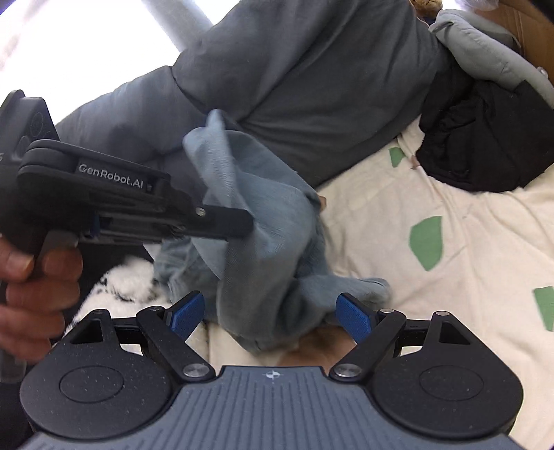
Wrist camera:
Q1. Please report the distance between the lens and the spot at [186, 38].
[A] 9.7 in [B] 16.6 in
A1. [B]

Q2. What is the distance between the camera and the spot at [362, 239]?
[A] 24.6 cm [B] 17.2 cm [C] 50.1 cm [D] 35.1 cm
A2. [D]

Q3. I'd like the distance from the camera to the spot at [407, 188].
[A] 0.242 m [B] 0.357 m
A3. [B]

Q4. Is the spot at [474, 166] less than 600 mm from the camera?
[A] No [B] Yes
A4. [B]

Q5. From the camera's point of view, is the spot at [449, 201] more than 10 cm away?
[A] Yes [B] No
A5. [A]

